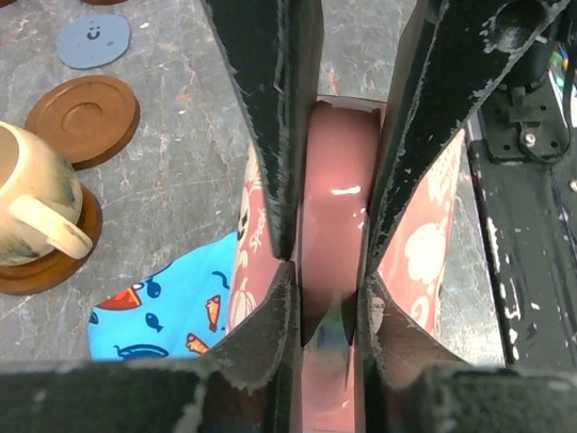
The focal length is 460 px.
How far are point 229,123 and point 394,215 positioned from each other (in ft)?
1.18

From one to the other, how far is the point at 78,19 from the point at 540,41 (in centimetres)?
49.1

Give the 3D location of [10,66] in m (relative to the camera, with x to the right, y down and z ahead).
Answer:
(-0.300, -0.163, 0.532)

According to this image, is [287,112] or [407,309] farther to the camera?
[407,309]

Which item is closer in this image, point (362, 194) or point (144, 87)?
point (362, 194)

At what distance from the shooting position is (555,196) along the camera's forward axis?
354mm

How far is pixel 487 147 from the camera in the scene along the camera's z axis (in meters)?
0.38

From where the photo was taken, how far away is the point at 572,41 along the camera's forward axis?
1.119 ft

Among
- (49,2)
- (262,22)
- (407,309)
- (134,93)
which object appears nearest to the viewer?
(262,22)

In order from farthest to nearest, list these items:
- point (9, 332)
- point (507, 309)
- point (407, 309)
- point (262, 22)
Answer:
point (9, 332) → point (507, 309) → point (407, 309) → point (262, 22)

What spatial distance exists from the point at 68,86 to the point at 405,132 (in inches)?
18.86

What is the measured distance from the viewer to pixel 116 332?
0.32 meters

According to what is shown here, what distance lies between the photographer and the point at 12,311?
39.0cm

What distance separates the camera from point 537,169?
36.9 centimetres

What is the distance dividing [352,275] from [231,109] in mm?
366

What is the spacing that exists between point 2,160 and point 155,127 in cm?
13.2

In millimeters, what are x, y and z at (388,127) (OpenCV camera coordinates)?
(22, -19, 98)

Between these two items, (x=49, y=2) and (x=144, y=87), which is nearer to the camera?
(x=144, y=87)

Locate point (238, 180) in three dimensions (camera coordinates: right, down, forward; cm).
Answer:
(-4.3, -3.2, 41.4)

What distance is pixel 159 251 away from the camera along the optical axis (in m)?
0.39

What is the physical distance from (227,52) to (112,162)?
394mm

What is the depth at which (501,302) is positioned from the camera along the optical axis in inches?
12.84

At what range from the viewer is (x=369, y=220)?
0.11m
